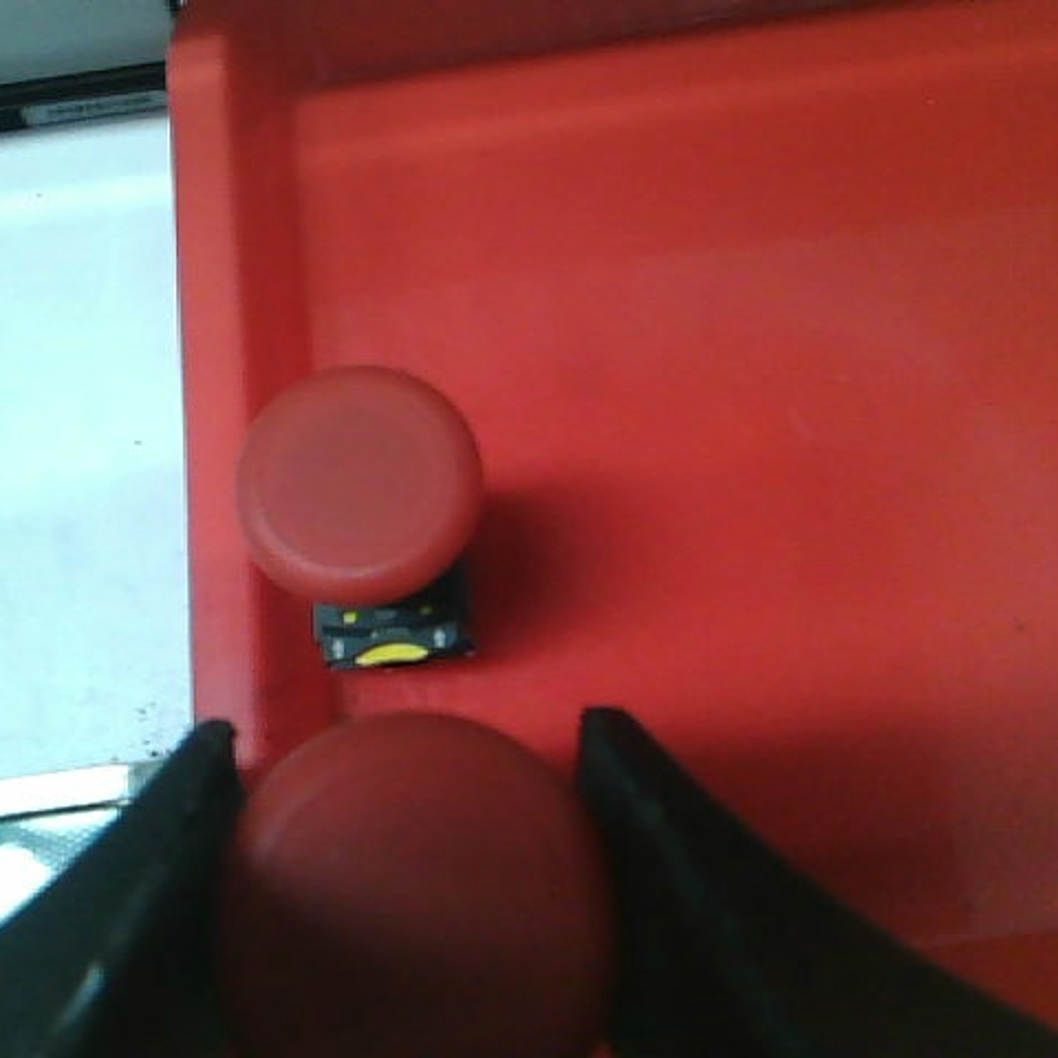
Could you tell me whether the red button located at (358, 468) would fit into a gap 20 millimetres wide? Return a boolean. False
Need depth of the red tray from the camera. Roughly 252 millimetres
